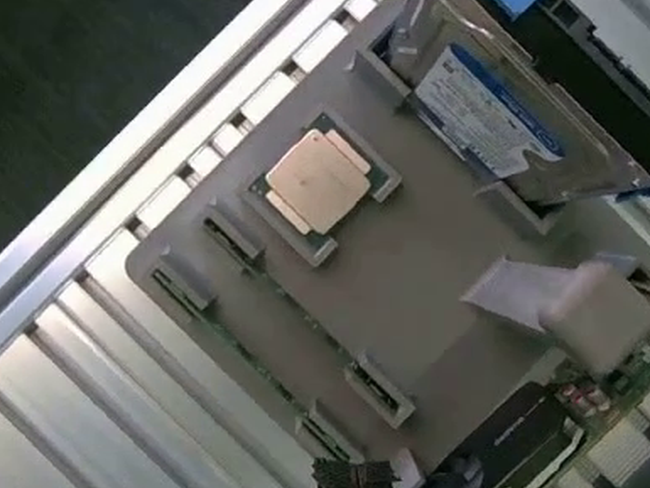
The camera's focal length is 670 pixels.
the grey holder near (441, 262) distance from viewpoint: 353 mm
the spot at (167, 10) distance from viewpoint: 1200 mm
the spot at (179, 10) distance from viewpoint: 1201 mm
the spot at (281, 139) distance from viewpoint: 352 mm
